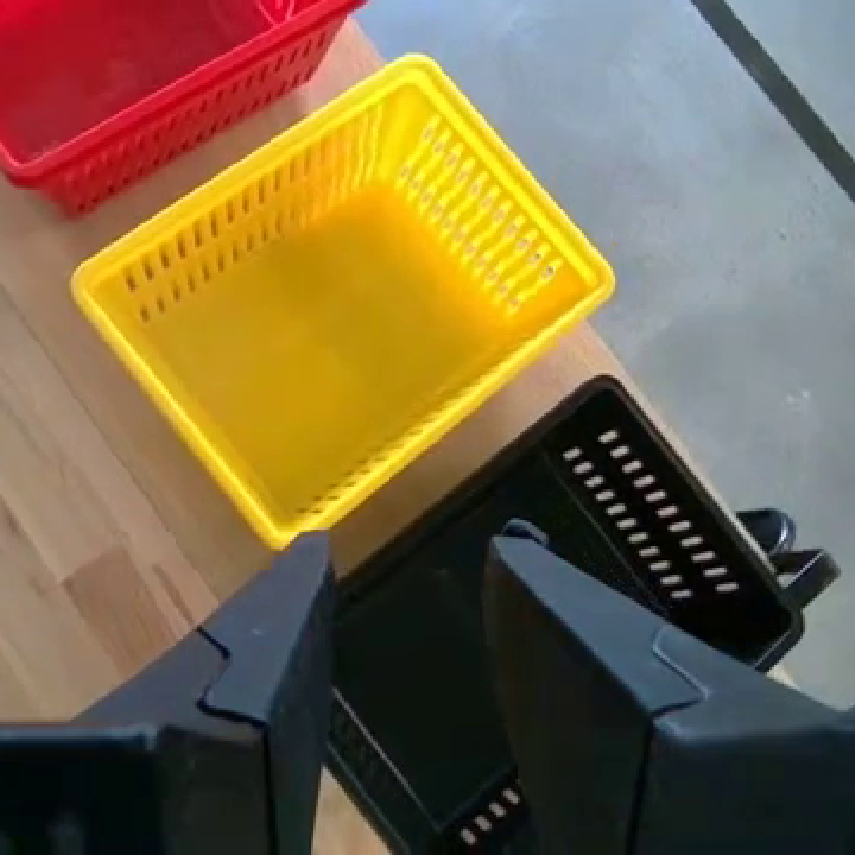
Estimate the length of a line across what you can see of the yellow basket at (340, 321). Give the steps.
Physical size ~ 15.4 cm
Edge pixels: (172, 423), (514, 154)
Apparent size = sqrt((514 - 172)**2 + (423 - 154)**2) = 435 px
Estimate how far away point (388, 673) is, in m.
0.296
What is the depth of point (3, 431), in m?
0.438
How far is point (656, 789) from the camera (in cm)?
6.1
